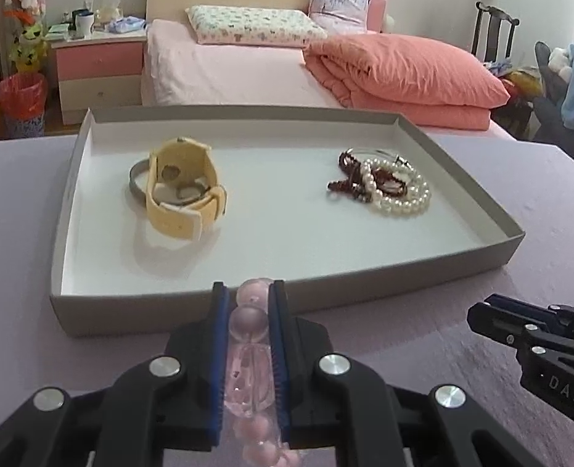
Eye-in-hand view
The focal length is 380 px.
Q1. Does point (373, 228) lie farther from the camera than point (401, 49)?
A: No
B: Yes
A1. A: No

Q2. Does point (259, 413) lie farther from the camera than point (497, 331)?
A: No
B: Yes
A2. A: No

Q3. Does point (246, 388) lie farther from the camera than point (546, 353)?
A: No
B: Yes
A3. A: No

